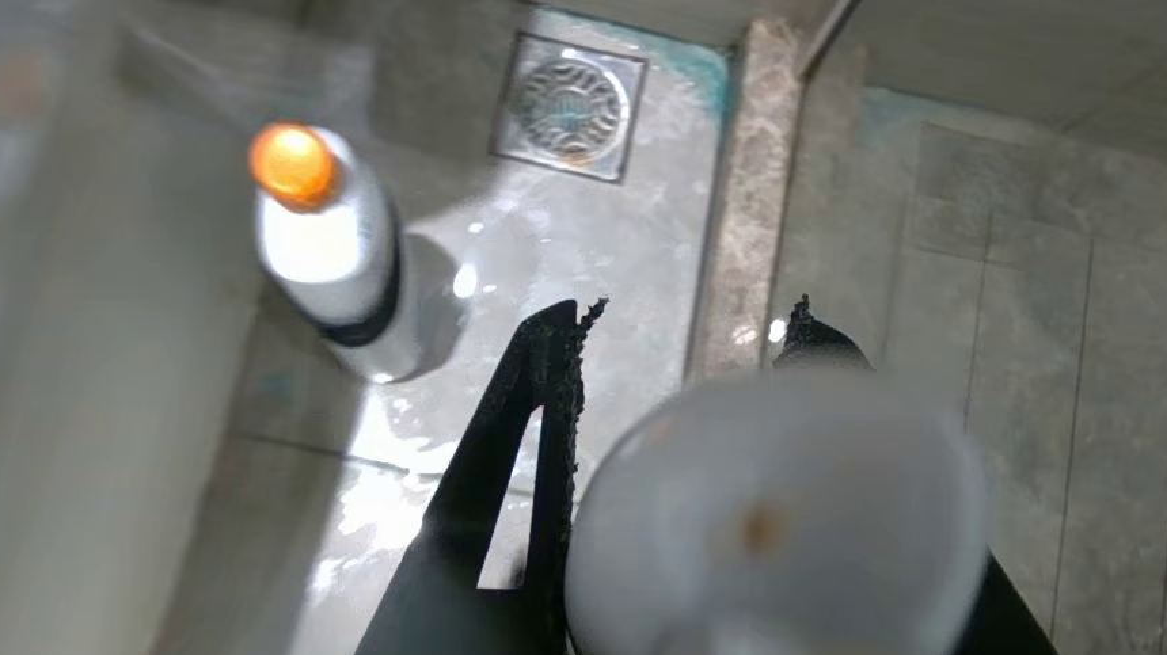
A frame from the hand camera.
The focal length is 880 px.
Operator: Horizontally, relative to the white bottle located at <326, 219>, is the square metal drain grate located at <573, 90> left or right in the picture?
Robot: right
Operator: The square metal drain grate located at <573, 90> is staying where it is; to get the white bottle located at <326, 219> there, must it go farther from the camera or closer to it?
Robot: farther
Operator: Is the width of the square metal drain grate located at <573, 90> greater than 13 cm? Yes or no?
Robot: no
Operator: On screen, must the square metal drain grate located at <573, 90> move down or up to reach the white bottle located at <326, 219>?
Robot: down
